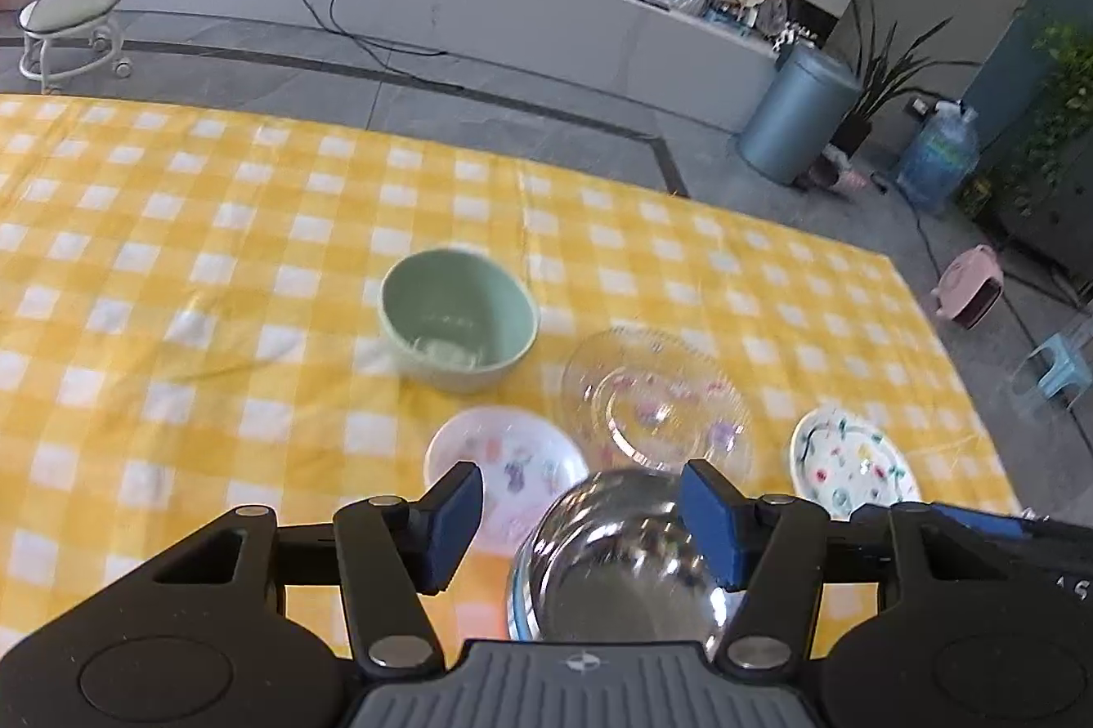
### What's the grasp width for the green bowl at (458,319) (cm)? Digits only.
9.8

### hey which is further back, the white painted plate at (844,463) or the green bowl at (458,319)
white painted plate

### The green bowl at (458,319) and the white painted plate at (844,463): distance (cm)? Digits only.
33.0

### What depth would a depth sensor at the camera report for the grey bin at (808,98) (cm)? Digits only.
159.8

